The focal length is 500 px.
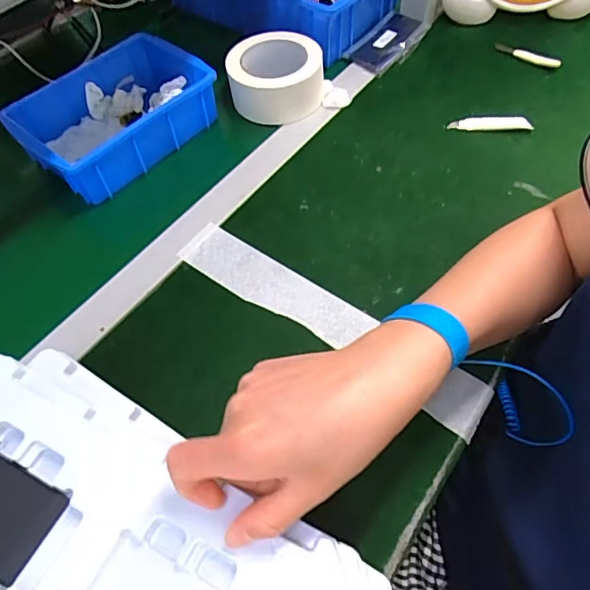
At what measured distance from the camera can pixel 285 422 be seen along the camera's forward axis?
0.260 meters

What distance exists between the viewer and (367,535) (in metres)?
0.363

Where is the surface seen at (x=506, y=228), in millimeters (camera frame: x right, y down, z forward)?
(169, -53, 392)

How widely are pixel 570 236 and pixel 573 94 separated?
0.334 m

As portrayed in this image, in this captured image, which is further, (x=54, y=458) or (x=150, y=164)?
(x=150, y=164)

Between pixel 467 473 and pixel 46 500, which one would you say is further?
pixel 467 473

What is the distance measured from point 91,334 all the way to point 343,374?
270mm

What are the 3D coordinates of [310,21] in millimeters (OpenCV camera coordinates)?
(19, -342, 607)

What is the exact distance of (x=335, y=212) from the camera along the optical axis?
507 millimetres

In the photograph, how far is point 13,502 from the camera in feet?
1.014

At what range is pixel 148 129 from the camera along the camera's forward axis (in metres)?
0.516

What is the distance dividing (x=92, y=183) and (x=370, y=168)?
0.952ft

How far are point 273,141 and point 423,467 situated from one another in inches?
14.87

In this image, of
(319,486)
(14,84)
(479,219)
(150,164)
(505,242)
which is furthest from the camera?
(14,84)

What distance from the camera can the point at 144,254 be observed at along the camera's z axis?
49.6 cm

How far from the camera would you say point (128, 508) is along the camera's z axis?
301mm

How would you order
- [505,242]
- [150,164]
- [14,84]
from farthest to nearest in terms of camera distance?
[14,84]
[150,164]
[505,242]

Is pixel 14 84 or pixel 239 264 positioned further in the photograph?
pixel 14 84

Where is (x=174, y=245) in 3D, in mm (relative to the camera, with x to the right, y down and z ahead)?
(-120, -51, 505)

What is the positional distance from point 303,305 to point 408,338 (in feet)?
0.578

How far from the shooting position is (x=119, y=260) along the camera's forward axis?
1.878 ft

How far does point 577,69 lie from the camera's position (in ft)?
2.011

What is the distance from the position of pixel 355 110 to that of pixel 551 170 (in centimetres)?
23.0
